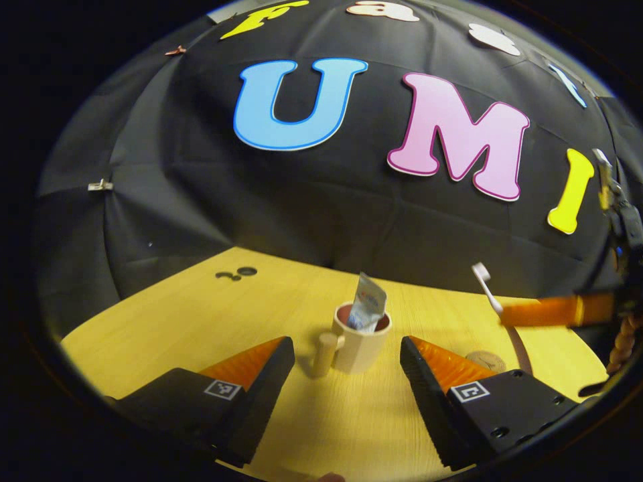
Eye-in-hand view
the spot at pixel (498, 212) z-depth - 382 millimetres
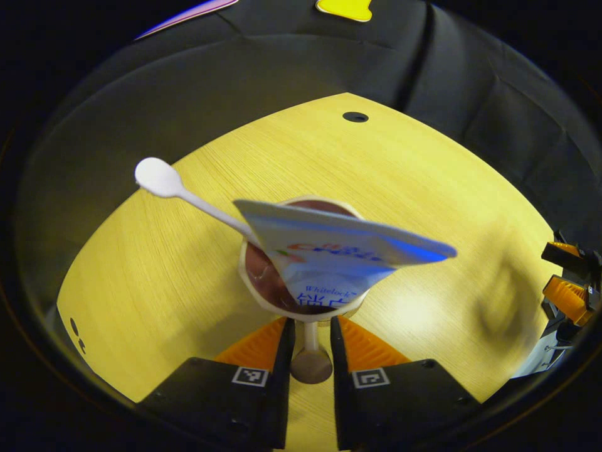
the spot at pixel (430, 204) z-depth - 230 millimetres
